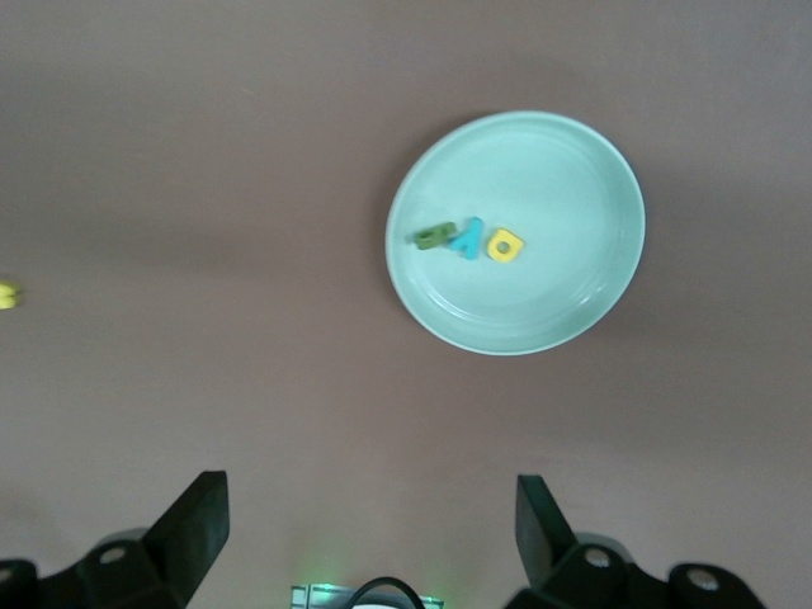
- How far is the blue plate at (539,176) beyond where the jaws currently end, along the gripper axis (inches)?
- About 9.1 inches
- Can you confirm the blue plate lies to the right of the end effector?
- Yes
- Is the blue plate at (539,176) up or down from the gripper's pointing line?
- Up
